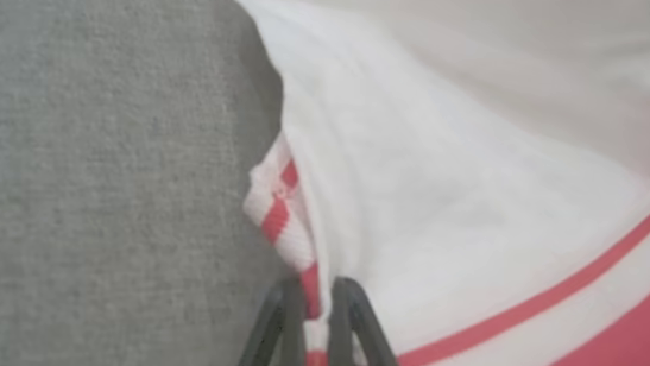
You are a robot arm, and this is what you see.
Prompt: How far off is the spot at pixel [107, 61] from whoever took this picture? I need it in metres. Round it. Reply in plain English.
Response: About 0.14 m from the camera.

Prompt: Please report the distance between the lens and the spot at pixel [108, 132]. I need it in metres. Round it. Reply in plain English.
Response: 0.13 m from the camera.

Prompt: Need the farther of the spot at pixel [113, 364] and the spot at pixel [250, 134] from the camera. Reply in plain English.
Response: The spot at pixel [250, 134], I'd say.

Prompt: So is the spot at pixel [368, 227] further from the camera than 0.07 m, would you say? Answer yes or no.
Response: Yes

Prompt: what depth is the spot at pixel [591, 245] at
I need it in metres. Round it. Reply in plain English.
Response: That's 0.14 m.

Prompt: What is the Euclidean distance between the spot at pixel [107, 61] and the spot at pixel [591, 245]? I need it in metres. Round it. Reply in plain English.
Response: About 0.13 m apart.

